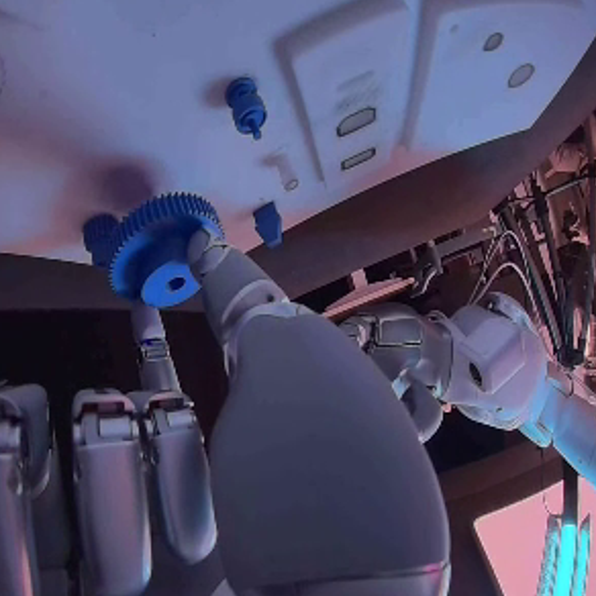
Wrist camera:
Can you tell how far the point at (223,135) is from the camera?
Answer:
129 millimeters
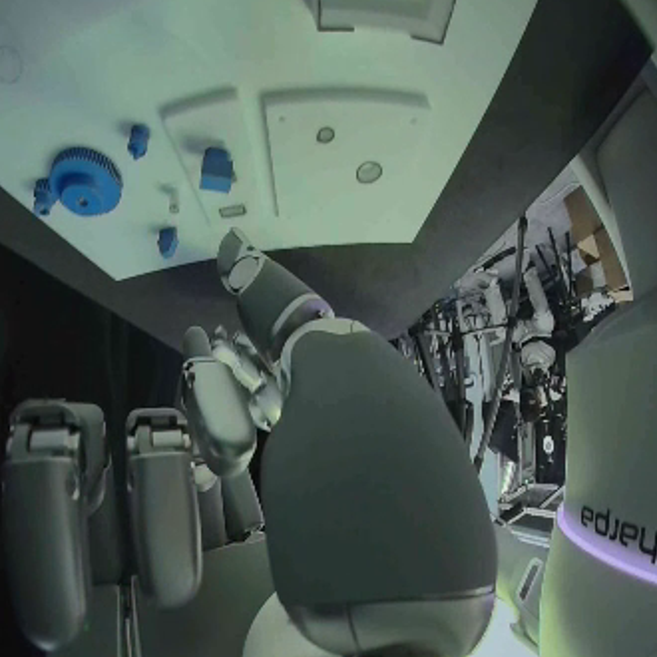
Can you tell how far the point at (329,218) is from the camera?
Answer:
267 millimeters
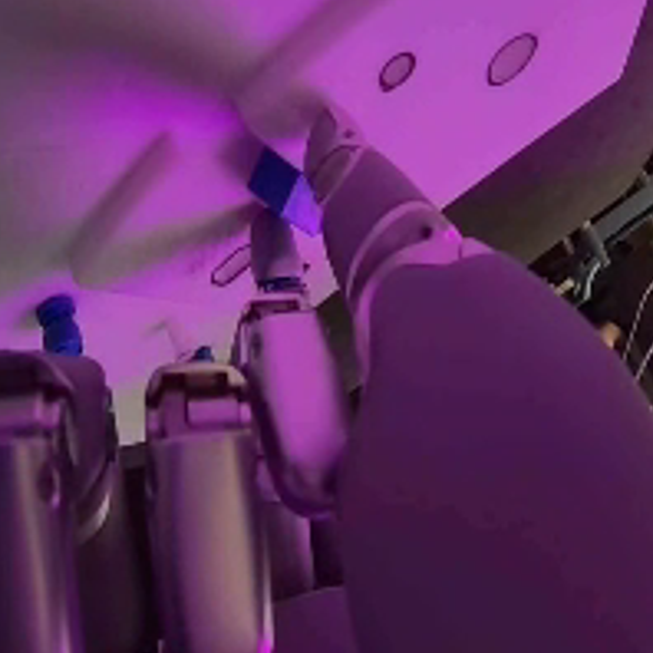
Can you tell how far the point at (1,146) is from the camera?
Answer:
85 millimeters
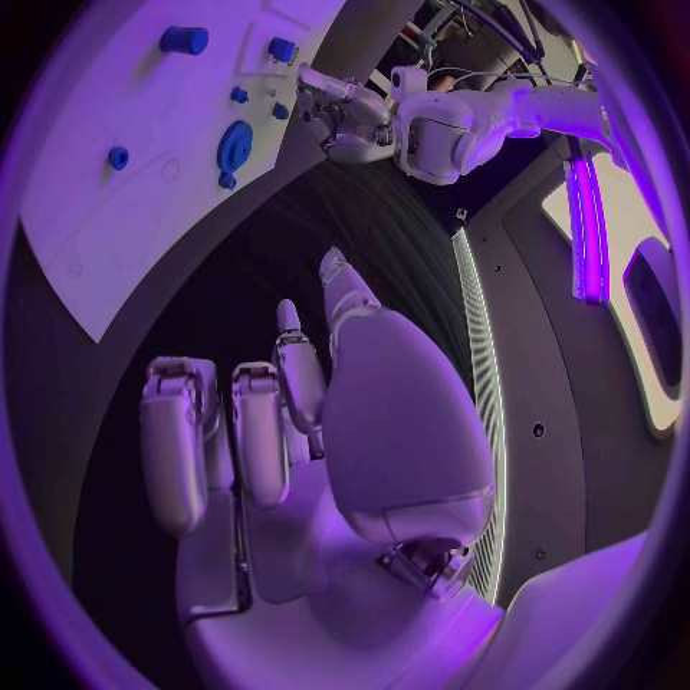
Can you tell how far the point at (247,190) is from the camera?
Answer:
316 millimeters
